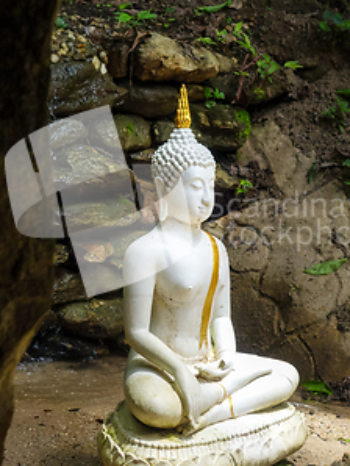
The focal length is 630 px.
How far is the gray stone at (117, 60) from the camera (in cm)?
540.2
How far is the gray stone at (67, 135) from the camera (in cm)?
519.9
